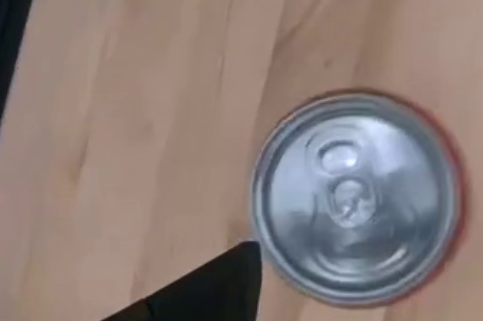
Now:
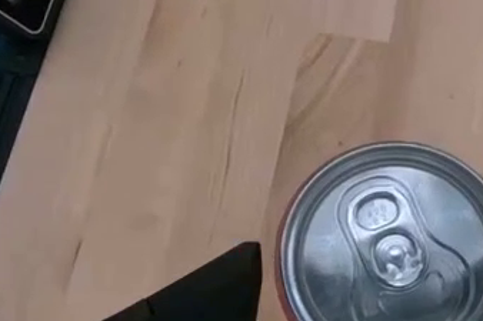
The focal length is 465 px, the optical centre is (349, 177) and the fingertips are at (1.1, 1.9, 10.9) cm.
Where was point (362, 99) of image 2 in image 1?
[352, 18]
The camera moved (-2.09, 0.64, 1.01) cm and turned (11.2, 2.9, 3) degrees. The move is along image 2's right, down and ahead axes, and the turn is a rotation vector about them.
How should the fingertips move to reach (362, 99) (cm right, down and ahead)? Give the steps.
Same point in image 1: (352, 18)
Lens distortion: small
Corrected for the turn = (352, 18) rotated by (-11.2, -2.9, -3) degrees = (323, 115)
Parallax in x = 323 - 362 = -39 px
Pixels from centre = 323 - 349 = -26 px
Depth = (focal length * move right - pixels from centre * move ahead) / parallax = (465 * (-2.09) - (-26) * 1.01) / (-39) = (-971.85 - (-26.26)) / (-39) = -945.59 / (-39) = 24.2 cm
Right of the camera = (x - centre x) * depth / focal length = (362 - 349) * 24.2 / 465 = 0.7 cm
Down from the camera = (y - centre y) * depth / focal length = (99 - 177) * 24.2 / 465 = -4.1 cm
From the fingertips = (right, down, depth) - fingertips = (0.7, -4.1, 24.2) - (1.1, 1.9, 10.9) = (-0.4, -6.0, 13.3) cm
Would the fingertips close on that exact spot? no
